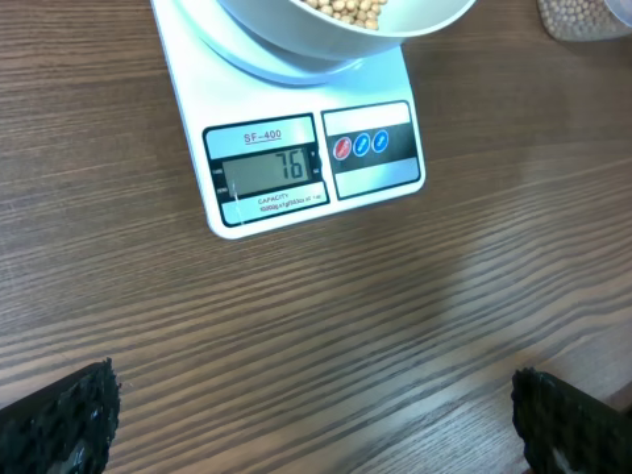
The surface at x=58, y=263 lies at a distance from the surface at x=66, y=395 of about 16.3 cm.
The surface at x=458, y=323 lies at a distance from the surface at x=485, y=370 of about 4.5 cm.
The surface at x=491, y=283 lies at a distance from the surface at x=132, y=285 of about 25.6 cm.
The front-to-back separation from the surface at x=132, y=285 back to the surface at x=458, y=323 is 8.4 cm.
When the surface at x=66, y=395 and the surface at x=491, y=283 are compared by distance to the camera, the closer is the surface at x=66, y=395.
